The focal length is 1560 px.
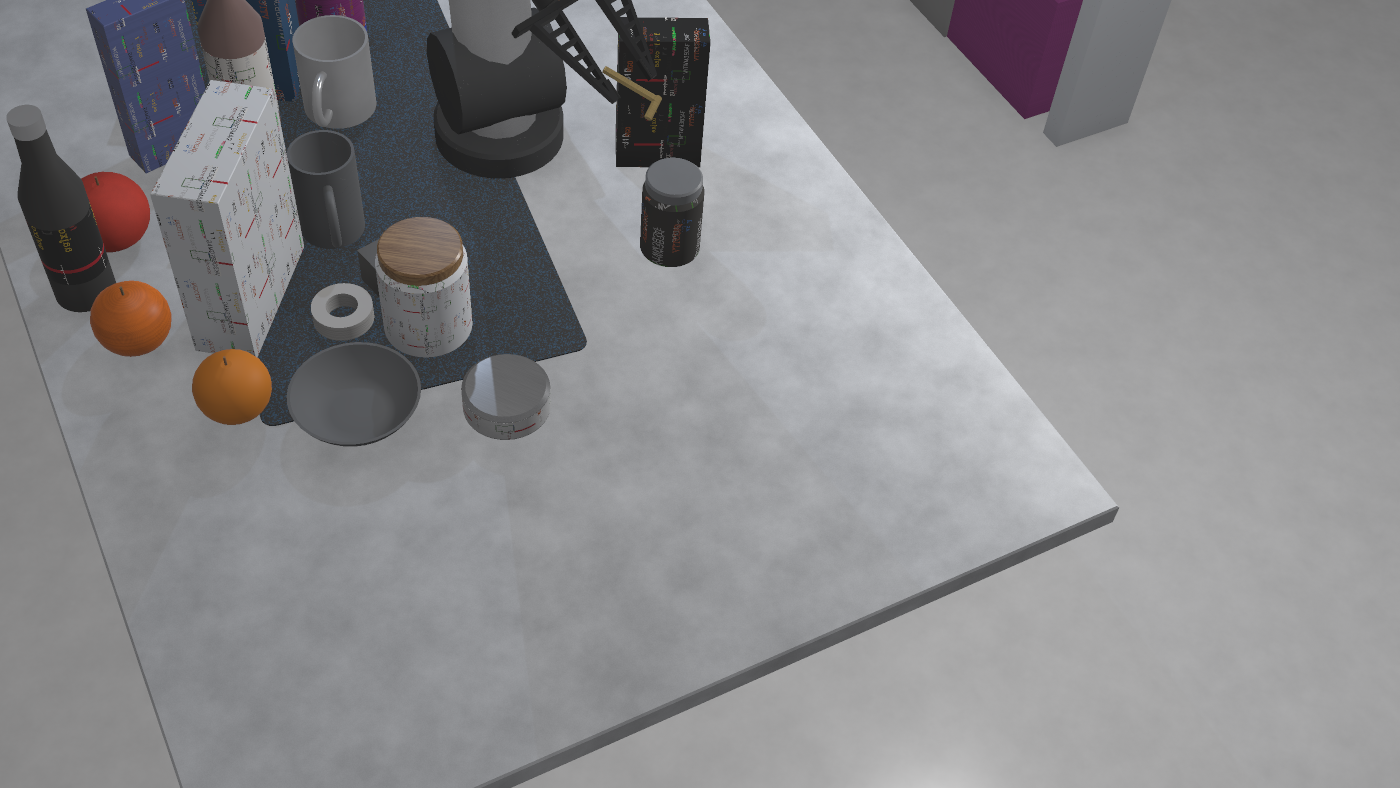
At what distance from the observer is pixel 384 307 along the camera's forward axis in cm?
151.9

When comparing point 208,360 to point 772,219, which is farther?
point 772,219

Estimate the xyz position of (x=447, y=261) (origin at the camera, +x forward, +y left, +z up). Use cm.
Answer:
(147.8, 23.9, 12.5)

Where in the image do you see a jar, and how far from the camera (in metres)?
(672, 212), 1.587 metres

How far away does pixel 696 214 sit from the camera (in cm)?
160.5

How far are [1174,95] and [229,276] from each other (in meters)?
2.413

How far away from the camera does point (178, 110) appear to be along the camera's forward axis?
1.670 meters

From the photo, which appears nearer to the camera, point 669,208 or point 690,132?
point 669,208

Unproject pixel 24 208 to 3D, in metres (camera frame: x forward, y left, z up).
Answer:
(1.465, 0.633, 0.174)

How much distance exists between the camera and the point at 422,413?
1514mm

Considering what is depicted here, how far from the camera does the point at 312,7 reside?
1753 millimetres

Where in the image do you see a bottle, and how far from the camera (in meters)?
[58, 215], 1.467 meters

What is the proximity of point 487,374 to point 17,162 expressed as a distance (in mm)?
615

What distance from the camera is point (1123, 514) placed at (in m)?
2.612

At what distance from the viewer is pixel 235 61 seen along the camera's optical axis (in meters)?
1.646

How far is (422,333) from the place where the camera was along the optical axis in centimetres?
152.1

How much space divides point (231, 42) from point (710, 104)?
1.767ft

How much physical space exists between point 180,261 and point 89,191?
0.201 metres
